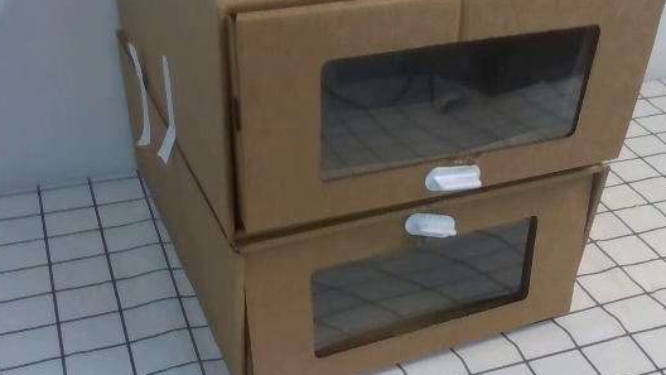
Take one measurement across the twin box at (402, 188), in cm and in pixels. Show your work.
Actual size ≈ 38.6 cm
Edge pixels: (150, 188), (601, 188)
Size in pixels = 601 − 150 = 451 px
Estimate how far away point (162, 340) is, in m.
0.594
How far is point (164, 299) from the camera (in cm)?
63.0
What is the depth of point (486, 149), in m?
0.489
